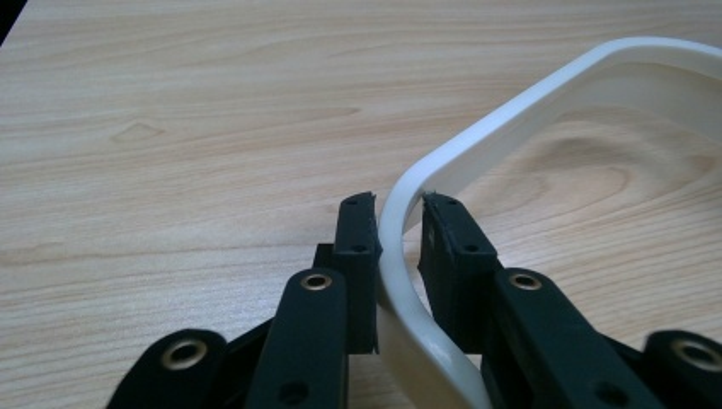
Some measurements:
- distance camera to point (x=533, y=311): 6.2 cm.
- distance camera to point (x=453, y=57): 21.9 cm.
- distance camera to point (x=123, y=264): 13.0 cm.
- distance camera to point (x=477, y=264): 7.5 cm.
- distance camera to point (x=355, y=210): 9.7 cm.
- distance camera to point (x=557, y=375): 4.8 cm.
